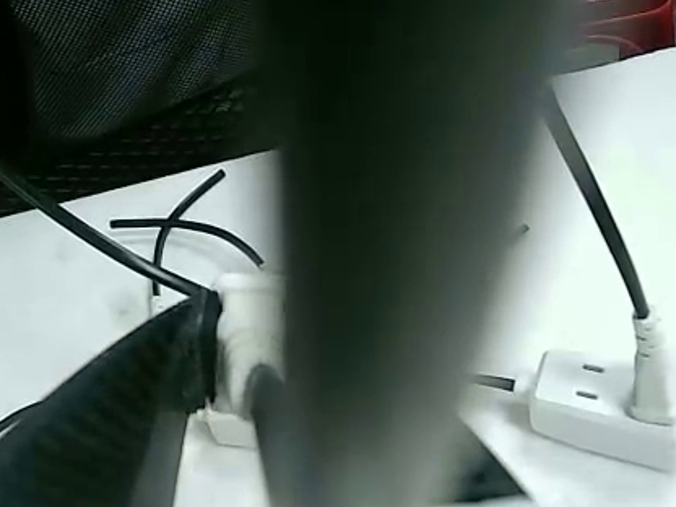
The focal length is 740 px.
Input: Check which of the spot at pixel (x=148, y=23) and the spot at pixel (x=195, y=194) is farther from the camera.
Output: The spot at pixel (x=148, y=23)
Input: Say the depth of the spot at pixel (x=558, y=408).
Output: 27.6 cm
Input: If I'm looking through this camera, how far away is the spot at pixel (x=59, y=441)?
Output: 9.3 cm
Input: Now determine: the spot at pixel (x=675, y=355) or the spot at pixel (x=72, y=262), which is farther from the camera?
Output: The spot at pixel (x=72, y=262)
